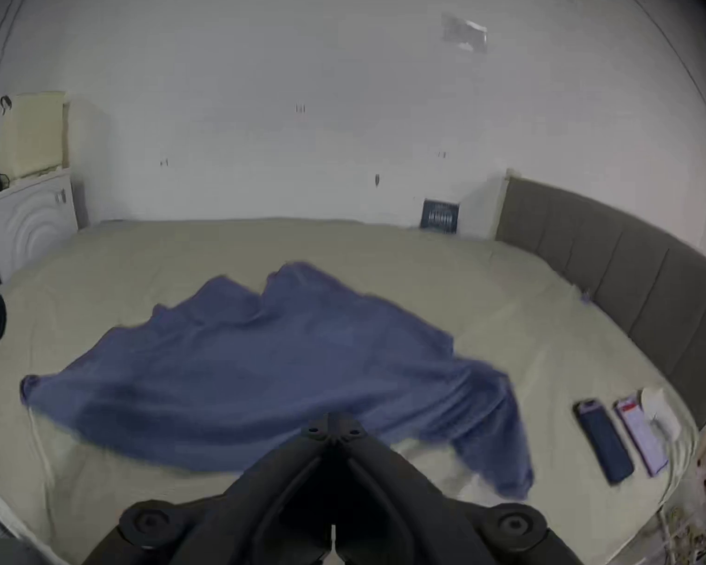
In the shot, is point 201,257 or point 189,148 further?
point 189,148

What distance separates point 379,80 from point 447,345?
3.428 ft

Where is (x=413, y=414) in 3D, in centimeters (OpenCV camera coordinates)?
(6.8, 14.2, 25.9)

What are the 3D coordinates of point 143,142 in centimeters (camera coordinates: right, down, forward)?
(-96.9, -69.0, 87.4)

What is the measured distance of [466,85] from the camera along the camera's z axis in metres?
0.88

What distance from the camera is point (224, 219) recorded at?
3.555 ft

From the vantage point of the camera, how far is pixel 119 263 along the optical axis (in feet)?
1.74

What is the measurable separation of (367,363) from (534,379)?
0.27m

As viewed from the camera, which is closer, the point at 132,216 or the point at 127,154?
the point at 127,154

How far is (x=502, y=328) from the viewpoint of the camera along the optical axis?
439 millimetres

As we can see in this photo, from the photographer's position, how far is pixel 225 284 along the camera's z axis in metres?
0.46

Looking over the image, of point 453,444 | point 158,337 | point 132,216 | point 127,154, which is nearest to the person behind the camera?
point 453,444

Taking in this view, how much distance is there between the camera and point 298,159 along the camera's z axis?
1.01 m

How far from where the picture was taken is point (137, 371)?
240 millimetres

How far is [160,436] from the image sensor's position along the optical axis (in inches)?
7.13

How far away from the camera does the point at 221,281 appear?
0.47 metres

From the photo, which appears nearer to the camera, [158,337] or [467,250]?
[158,337]

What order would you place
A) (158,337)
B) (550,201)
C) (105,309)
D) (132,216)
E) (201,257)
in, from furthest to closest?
(132,216)
(550,201)
(201,257)
(105,309)
(158,337)

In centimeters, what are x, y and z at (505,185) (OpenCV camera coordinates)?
(70.1, -45.2, 104.2)

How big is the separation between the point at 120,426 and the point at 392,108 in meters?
1.22

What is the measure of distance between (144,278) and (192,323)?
27.6cm

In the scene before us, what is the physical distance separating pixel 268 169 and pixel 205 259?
59.3cm

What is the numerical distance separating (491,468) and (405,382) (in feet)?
0.47
